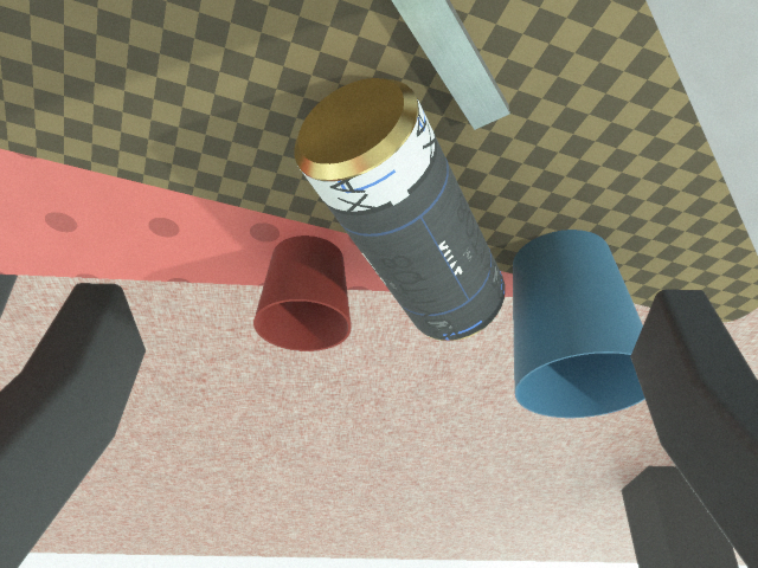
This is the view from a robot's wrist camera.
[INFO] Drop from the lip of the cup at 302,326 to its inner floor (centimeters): 4.1
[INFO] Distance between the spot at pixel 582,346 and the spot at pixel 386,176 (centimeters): 12.3
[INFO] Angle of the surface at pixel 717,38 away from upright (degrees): 0
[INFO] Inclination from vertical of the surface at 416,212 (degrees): 61
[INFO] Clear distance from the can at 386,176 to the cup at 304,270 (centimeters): 2.4
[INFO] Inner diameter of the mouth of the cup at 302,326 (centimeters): 4.7
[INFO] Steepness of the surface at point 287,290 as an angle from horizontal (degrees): 83
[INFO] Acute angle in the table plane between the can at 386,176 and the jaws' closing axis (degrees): 67
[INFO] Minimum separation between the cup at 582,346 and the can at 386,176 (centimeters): 0.9
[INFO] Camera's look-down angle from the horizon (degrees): 36
